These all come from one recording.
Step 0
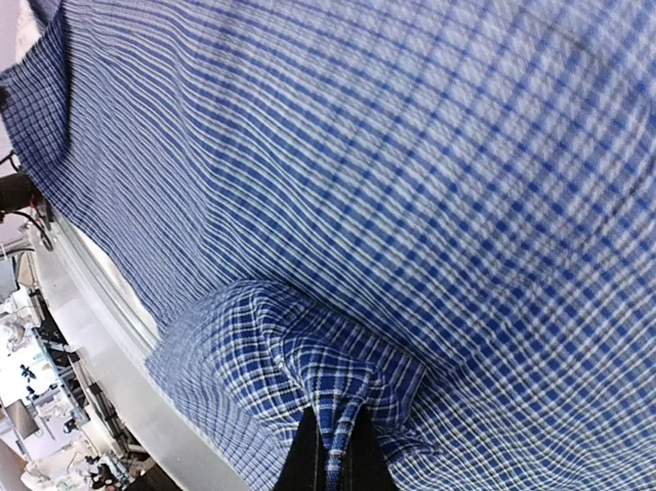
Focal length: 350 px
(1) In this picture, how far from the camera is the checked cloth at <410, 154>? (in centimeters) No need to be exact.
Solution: About 11 cm.
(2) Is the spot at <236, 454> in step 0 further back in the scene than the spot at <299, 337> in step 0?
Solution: Yes.
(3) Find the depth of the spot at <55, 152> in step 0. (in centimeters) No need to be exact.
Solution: About 26 cm.
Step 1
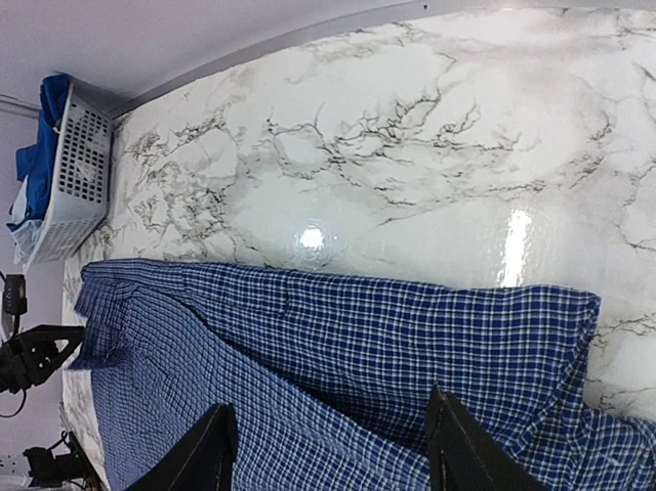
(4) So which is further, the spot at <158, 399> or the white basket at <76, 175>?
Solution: The white basket at <76, 175>.
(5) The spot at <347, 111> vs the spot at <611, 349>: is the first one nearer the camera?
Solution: No.
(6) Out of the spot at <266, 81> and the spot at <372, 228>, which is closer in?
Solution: The spot at <372, 228>.
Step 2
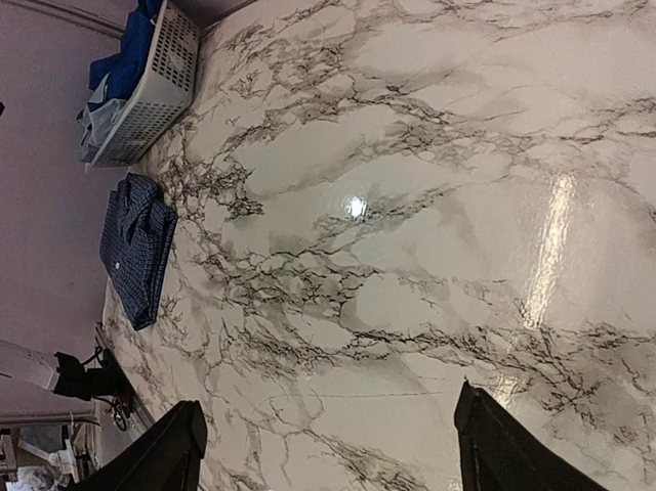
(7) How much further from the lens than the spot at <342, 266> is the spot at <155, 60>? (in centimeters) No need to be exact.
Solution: About 15 cm.
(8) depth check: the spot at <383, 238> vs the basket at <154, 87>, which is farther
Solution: The basket at <154, 87>.
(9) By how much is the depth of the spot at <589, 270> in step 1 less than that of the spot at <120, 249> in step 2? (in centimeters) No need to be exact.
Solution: 46 cm.
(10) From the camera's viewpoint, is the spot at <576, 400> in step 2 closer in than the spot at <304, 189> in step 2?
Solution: Yes.
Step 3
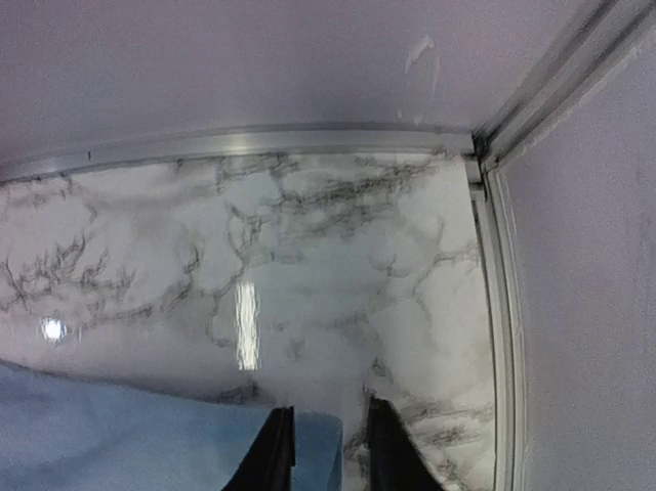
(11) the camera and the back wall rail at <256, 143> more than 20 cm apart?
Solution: Yes.
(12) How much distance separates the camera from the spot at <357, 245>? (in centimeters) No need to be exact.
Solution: About 26 cm.
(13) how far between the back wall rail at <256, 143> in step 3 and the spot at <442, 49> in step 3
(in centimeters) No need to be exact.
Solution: About 16 cm.
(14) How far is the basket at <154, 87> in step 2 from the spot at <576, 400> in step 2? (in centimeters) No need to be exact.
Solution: About 58 cm.
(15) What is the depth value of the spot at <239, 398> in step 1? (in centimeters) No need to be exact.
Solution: About 24 cm.
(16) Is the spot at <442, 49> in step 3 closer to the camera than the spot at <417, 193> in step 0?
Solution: No.
